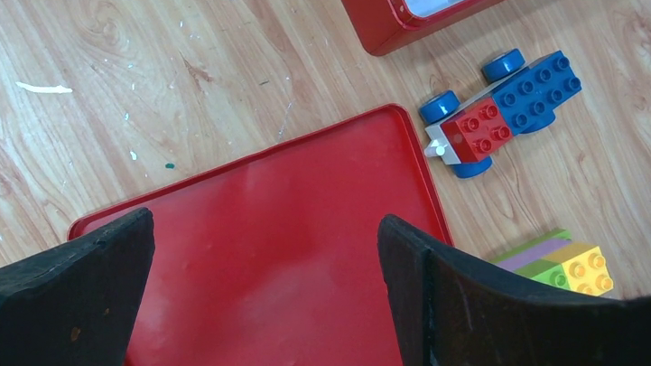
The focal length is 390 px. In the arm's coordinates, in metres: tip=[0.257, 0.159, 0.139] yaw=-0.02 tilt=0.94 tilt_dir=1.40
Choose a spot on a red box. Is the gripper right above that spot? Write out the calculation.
Red box: pixel (386, 24)
Where the gripper would land: (238, 206)
Gap right in the picture ~ 0.093 m
Gap up in the picture ~ 0.118 m
Picture right, in the arm's axes = (cos(yaw), sin(yaw)) = (cos(-0.02), sin(-0.02)) = (1.000, -0.020)
Picture up, in the arm's axes = (-sin(yaw), cos(yaw)) = (0.020, 1.000)
Move = gap right * picture right + gap up * picture up = 0.093 * (1.000, -0.020) + 0.118 * (0.020, 1.000) = (0.095, 0.116) m
New position = tip + move = (0.257, 0.159) + (0.095, 0.116) = (0.352, 0.275) m
Length of the move = sqrt(0.095**2 + 0.116**2) = 0.150 m
Lined up (within 0.02 m)? 0.150 >= 0.02, so no
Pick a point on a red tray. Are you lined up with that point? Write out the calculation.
Red tray: pixel (264, 314)
Where the gripper would land: (238, 206)
Gap right in the picture ~ 0.019 m
Gap up in the picture ~ -0.076 m
Picture right, in the arm's axes = (cos(yaw), sin(yaw)) = (cos(-0.02), sin(-0.02)) = (1.000, -0.020)
Picture up, in the arm's axes = (-sin(yaw), cos(yaw)) = (0.020, 1.000)
Move = gap right * picture right + gap up * picture up = 0.019 * (1.000, -0.020) + (-0.076) * (0.020, 1.000) = (0.017, -0.076) m
New position = tip + move = (0.257, 0.159) + (0.017, -0.076) = (0.274, 0.083) m
Length of the move = sqrt(0.017**2 + (-0.076)**2) = 0.078 m
Lined up (within 0.02 m)? 0.078 >= 0.02, so no
